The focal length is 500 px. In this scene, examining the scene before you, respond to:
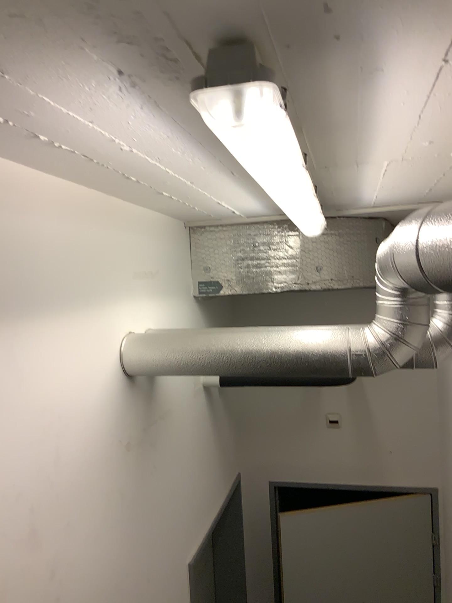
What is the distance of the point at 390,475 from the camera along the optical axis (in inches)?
119

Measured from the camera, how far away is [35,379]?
118cm

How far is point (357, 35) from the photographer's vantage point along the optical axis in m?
0.62

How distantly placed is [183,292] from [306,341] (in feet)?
3.00

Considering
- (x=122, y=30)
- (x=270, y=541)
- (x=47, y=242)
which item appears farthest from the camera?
(x=270, y=541)

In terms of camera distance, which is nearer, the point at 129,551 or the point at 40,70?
the point at 40,70

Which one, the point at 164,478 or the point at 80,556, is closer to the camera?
the point at 80,556

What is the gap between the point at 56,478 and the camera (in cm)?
124

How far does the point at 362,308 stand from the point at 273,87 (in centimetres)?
257

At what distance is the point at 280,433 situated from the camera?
124 inches

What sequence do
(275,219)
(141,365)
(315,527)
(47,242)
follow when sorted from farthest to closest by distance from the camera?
(315,527), (275,219), (141,365), (47,242)

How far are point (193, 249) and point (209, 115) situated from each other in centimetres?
177

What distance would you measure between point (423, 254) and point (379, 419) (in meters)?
2.49

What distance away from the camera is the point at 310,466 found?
10.2 ft

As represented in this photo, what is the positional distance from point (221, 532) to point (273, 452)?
0.57 m

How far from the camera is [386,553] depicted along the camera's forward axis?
2910 millimetres

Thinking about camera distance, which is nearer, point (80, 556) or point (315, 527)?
point (80, 556)

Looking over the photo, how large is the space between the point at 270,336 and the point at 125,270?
547mm

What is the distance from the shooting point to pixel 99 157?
1.13 metres

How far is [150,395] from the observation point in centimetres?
186

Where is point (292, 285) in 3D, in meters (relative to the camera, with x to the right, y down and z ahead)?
(0.31, -0.05, 2.32)

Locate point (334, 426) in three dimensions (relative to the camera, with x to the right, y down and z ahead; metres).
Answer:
(0.67, 0.81, 3.08)

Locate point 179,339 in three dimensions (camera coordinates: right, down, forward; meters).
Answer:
(-0.15, 0.14, 1.60)
